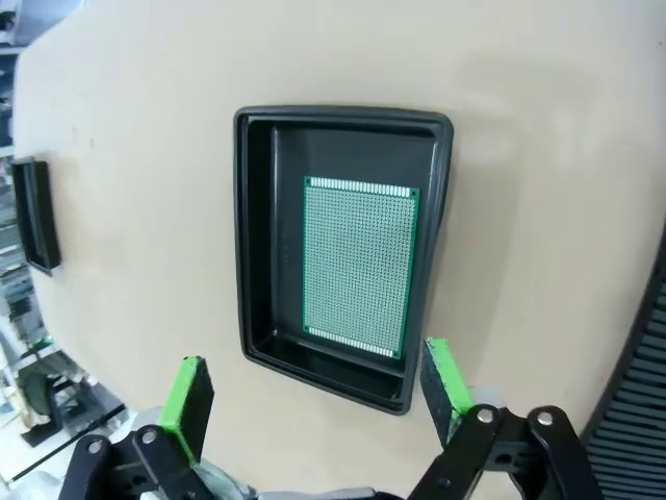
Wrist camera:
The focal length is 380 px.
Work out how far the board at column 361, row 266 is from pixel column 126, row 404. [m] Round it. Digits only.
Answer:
0.49
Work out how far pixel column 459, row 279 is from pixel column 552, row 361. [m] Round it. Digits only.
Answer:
0.08
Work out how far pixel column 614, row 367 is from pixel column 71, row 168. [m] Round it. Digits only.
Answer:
0.60
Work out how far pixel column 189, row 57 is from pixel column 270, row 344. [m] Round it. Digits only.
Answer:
0.25
